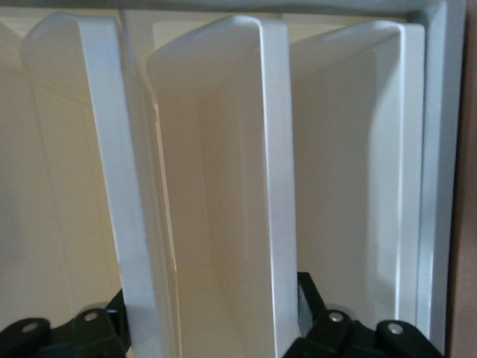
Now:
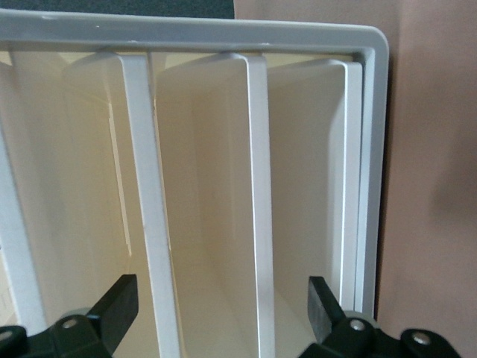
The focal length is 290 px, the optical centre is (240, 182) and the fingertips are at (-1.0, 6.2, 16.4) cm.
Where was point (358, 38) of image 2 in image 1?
out of view
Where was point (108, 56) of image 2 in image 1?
[63, 19]
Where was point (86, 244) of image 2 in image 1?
[60, 276]
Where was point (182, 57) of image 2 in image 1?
[174, 27]
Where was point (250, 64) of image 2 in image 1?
[264, 29]
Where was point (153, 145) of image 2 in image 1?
[128, 139]
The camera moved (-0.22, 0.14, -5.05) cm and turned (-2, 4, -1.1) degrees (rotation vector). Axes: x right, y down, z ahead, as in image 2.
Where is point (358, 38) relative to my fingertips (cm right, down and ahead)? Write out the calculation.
In image 1: out of view, so can't triangulate
Depth: about 17.4 cm
Right of the camera = (x - centre x) * depth / focal length = (358 - 240) * 17.4 / 290 = 7.1 cm
Down from the camera = (y - centre y) * depth / focal length = (38 - 182) * 17.4 / 290 = -8.6 cm
From the fingertips = (right, down, depth) - fingertips = (7.1, -8.6, 17.4) - (-1.0, 6.2, 16.4) = (8.1, -14.8, 1.0) cm
Would the fingertips close on that exact spot? no
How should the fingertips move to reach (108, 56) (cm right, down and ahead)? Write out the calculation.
In image 1: (63, 19)
Lens distortion: small
Corrected for the turn = (63, 19) rotated by (2, -4, 1.1) degrees = (33, -7)
Parallax in x = 33 - 108 = -75 px
Pixels from centre = 33 - 240 = -207 px
Depth = (focal length * move right - pixels from centre * move ahead) / parallax = (290 * (-0.22) - (-207) * (-5.05)) / (-75) = (-63.8 - 1045.35) / (-75) = -1109.15 / (-75) = 14.8 cm
Right of the camera = (x - centre x) * depth / focal length = (108 - 240) * 14.8 / 290 = -6.7 cm
Down from the camera = (y - centre y) * depth / focal length = (56 - 182) * 14.8 / 290 = -6.4 cm
From the fingertips = (right, down, depth) - fingertips = (-6.7, -6.4, 14.8) - (-1.0, 6.2, 16.4) = (-5.7, -12.6, -1.6) cm
Would the fingertips close on that exact spot? no
